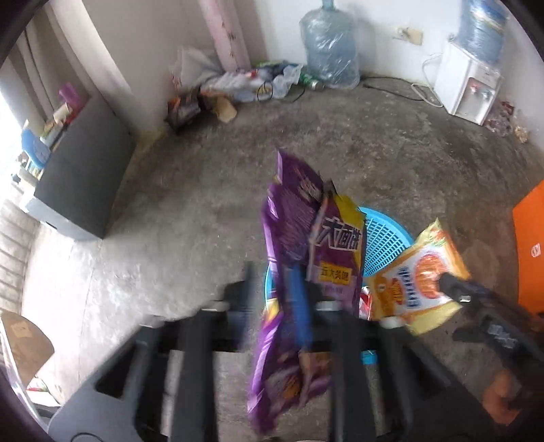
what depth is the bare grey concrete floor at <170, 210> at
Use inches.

25.8 in

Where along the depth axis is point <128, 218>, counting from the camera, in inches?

26.8 in

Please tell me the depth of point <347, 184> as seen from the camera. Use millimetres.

580 mm

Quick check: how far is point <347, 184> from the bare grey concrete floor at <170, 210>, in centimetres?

57.9 cm

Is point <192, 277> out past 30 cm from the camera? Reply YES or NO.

YES

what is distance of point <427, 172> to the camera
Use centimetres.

55.0 cm

